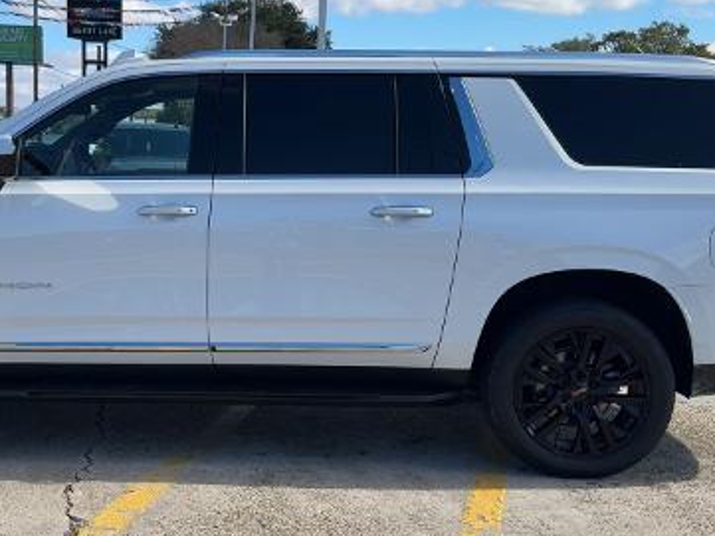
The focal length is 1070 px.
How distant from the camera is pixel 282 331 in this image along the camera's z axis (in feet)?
15.6

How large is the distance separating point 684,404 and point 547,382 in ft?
6.18

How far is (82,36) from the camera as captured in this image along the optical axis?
127ft

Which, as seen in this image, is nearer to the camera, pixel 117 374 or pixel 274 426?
pixel 117 374

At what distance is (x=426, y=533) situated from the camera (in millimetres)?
4334

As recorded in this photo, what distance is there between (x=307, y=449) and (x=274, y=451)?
178 millimetres

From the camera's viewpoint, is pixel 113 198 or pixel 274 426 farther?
pixel 274 426

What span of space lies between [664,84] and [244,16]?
69.0 metres

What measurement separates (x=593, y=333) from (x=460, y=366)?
61 centimetres

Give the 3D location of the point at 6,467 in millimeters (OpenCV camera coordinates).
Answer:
(-1643, 941, 4872)

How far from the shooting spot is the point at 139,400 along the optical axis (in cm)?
480

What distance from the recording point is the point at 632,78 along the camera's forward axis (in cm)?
501

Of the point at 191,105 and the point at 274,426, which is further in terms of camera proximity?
the point at 274,426

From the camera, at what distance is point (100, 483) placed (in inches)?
186

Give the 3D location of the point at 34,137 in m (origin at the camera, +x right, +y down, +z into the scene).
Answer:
(-1.47, -0.60, 4.75)

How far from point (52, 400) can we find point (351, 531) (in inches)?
60.0

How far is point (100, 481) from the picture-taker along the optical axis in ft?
15.6

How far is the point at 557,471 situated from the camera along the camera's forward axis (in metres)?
5.00

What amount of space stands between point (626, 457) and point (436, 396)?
929 millimetres

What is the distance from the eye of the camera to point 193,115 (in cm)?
487

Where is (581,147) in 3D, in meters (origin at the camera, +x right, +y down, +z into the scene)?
(1.00, -0.54, 4.92)
